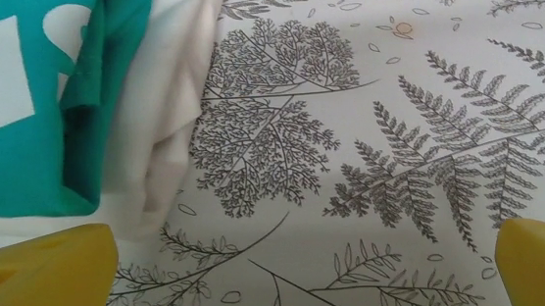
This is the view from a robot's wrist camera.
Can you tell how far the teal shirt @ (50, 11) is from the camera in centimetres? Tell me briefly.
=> Depth: 10.7 centimetres.
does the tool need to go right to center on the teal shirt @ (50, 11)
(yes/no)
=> no
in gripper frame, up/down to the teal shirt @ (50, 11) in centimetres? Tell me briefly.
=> Target offset 4.8 centimetres up.
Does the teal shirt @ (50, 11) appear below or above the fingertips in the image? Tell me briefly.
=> In the image, the teal shirt @ (50, 11) is above the fingertips.
